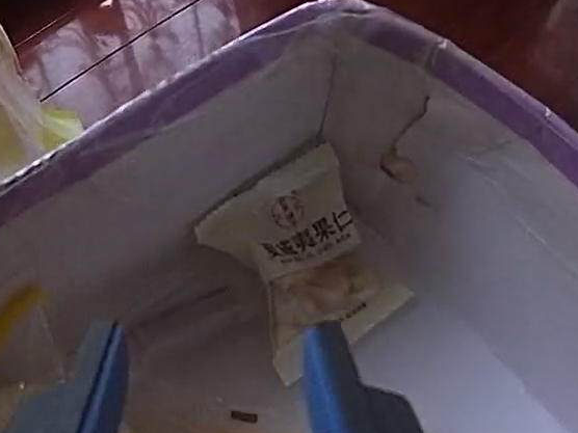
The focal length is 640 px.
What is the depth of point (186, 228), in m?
0.242
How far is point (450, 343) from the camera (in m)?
0.246
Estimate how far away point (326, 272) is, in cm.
24.4
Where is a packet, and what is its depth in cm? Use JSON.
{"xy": [291, 226], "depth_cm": 24.5}
